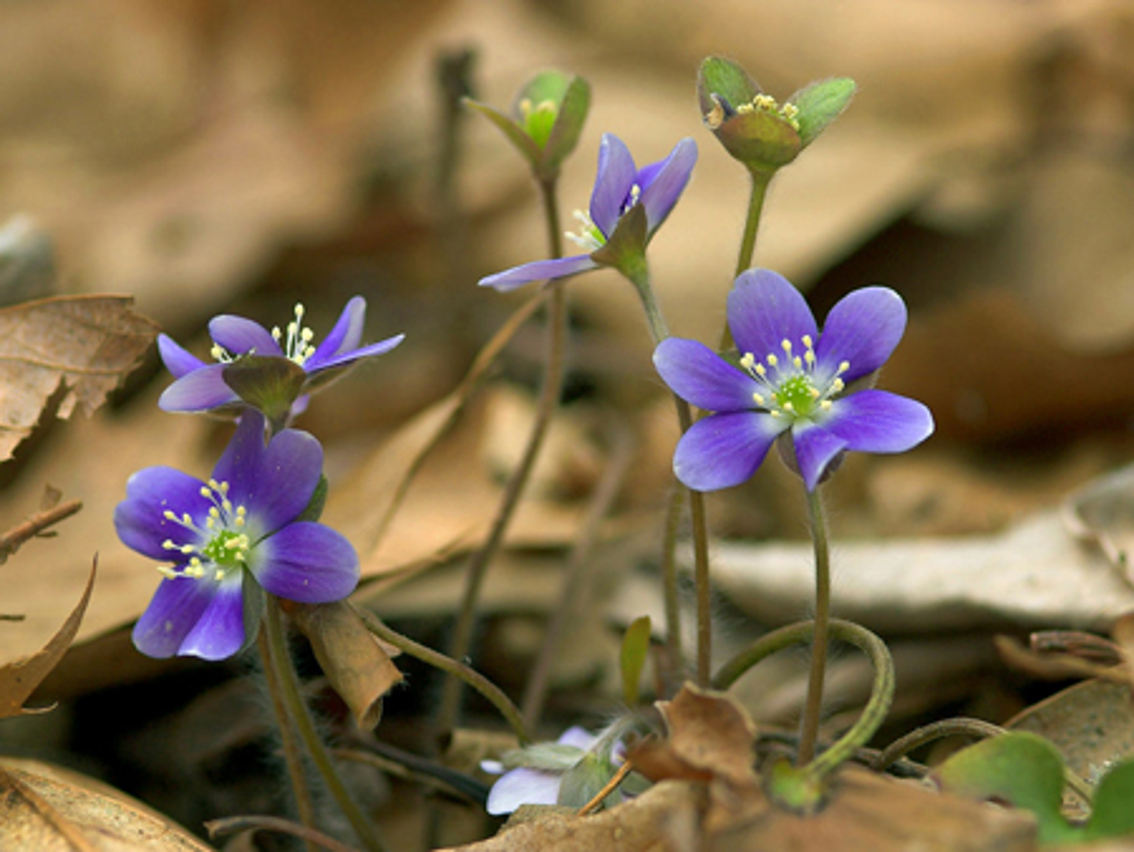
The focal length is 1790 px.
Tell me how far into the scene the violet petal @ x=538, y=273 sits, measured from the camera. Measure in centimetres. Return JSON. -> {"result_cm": 17.2}
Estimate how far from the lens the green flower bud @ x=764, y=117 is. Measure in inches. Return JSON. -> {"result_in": 6.6}
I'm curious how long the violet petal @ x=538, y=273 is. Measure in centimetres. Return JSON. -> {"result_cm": 1.1}
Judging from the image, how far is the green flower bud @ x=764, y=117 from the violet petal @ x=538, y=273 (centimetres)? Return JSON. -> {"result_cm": 2.6}
